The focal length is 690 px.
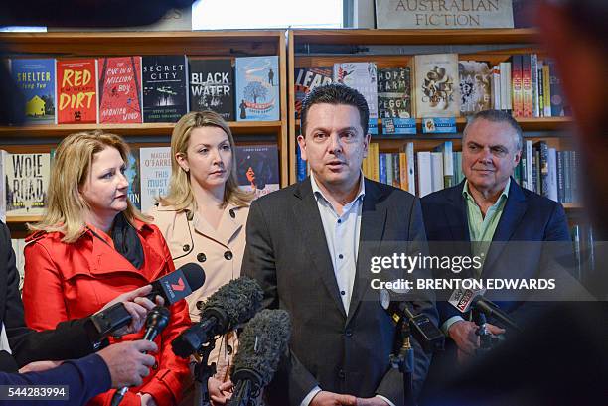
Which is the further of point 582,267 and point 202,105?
point 202,105

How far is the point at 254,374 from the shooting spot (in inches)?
46.2

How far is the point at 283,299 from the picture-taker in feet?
6.19

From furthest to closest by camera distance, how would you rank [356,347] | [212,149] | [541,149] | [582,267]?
[541,149] > [212,149] > [356,347] > [582,267]

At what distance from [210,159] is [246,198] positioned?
0.18 meters

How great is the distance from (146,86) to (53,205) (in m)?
1.21

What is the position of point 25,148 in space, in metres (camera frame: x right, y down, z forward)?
(-1.28, -0.25, 3.19)

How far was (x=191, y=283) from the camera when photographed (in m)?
1.42

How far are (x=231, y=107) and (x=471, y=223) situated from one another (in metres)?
1.24

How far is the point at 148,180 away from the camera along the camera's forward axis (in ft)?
9.78

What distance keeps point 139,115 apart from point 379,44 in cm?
113

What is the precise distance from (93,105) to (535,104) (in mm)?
1933

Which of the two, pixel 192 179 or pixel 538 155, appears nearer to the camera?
pixel 192 179

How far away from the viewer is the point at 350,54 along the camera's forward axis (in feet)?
10.6

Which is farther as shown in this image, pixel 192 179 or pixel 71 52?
pixel 71 52

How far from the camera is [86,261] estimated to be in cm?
182

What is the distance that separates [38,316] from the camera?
1.73 meters

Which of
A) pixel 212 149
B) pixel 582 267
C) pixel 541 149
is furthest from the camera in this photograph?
pixel 541 149

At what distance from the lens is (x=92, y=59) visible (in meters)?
3.04

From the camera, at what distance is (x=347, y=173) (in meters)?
2.01

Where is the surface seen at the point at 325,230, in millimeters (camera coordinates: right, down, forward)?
(61, 79, 1978)

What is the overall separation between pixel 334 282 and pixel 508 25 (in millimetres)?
1729

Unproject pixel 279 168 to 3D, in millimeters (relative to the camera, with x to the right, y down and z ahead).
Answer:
(-108, -154, 3064)
